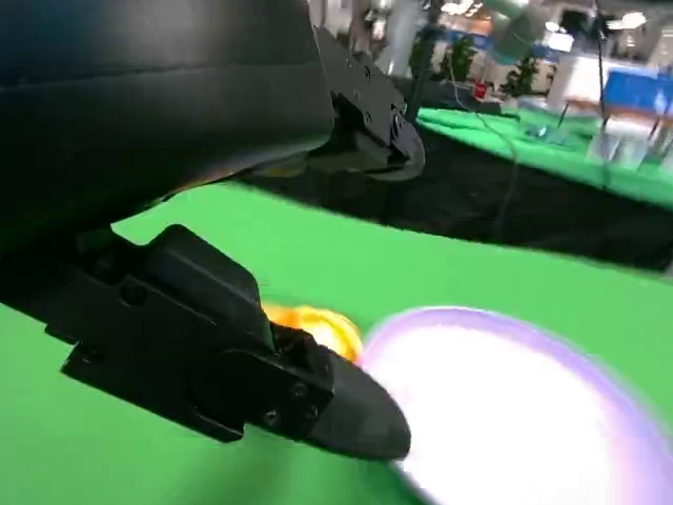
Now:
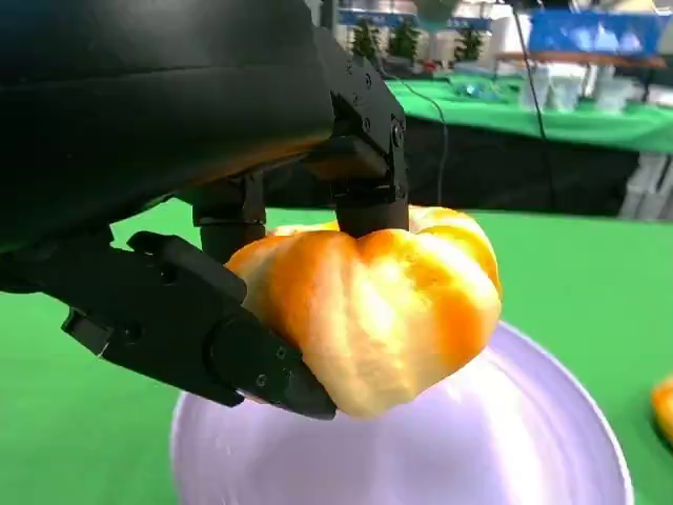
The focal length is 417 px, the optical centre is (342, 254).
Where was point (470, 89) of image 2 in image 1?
[541, 133]
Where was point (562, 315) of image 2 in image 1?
[625, 359]
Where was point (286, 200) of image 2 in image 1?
[357, 210]
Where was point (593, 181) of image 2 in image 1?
[646, 237]
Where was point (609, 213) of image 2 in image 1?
[656, 269]
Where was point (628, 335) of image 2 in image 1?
out of view
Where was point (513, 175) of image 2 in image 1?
[570, 219]
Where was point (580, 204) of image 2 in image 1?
[630, 257]
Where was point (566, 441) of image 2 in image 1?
[637, 457]
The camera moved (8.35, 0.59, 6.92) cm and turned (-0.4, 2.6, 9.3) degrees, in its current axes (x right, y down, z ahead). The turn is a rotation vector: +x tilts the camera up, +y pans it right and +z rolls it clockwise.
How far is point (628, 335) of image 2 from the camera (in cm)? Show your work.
Same point in image 1: out of view, so can't triangulate
Depth ≈ 29.3 cm
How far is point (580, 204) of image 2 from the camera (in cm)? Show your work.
Same point in image 1: (630, 257)
Lens distortion: small
With the camera's turn undone = (630, 257) rotated by (0.4, -2.6, -9.3) degrees = (600, 210)
Shift in x = 600 − 580 = 20 px
Pixels from centre = 600 − 342 = 258 px
Depth = (focal length × move right − pixels from centre × move ahead) / shift = (417 × 8.35 − 258 × 6.92) / 20 = (3481.95 − 1785.36) / 20 = 1696.59 / 20 = 84.8 cm
